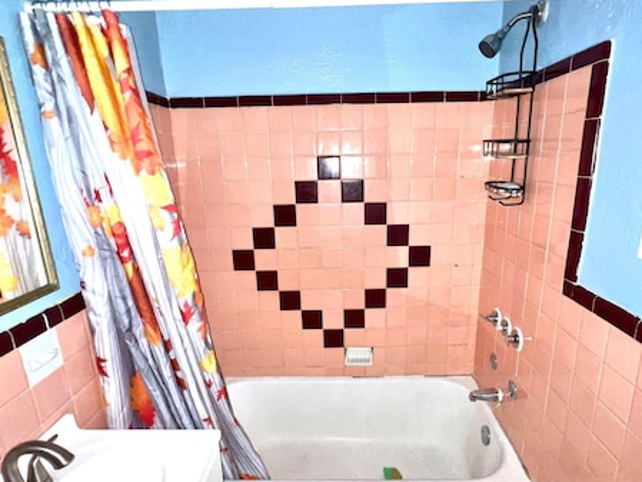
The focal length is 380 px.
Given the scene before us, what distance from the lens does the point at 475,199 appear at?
5.72 ft

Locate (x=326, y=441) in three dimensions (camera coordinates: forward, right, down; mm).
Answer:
(1929, 35, 1041)

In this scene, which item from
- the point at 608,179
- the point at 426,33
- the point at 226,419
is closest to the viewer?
the point at 608,179

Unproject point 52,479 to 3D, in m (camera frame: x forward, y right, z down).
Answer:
(0.86, -0.59, 0.53)

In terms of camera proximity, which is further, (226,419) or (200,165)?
(200,165)

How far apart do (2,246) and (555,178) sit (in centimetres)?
152

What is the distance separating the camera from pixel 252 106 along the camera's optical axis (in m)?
1.74

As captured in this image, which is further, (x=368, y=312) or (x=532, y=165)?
(x=368, y=312)

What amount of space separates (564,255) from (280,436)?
1.60 m

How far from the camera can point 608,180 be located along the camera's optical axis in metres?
0.93

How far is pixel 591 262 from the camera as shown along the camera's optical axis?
0.99m

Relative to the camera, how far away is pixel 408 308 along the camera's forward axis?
187 centimetres

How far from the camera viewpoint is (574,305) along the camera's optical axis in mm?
1052

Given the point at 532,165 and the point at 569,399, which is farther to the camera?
the point at 532,165

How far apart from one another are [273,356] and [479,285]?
1.10m

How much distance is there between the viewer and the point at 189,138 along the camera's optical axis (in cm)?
179

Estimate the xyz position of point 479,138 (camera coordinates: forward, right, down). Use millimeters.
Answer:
(1692, 718, -459)

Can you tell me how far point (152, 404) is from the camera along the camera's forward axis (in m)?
1.26

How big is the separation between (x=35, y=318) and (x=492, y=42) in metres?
1.55

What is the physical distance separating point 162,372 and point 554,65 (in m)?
1.56

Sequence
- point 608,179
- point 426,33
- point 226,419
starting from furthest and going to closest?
point 426,33 → point 226,419 → point 608,179

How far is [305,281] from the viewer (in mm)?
1872

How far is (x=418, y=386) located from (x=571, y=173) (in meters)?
1.25
